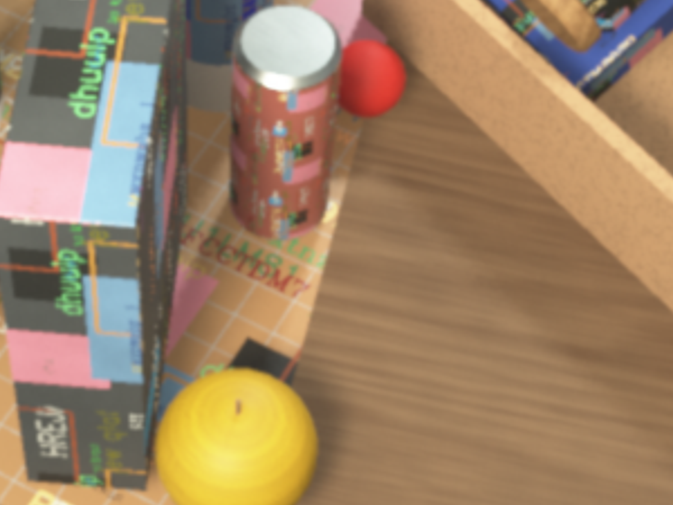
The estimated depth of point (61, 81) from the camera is 817 millimetres.
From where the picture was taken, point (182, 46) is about 932 millimetres away.
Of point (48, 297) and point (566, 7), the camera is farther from point (566, 7).
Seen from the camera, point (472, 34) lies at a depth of 1055 millimetres.
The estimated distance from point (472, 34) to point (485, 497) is 250 millimetres.
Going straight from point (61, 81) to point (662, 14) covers 388 millimetres.
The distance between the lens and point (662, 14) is 1068 millimetres.
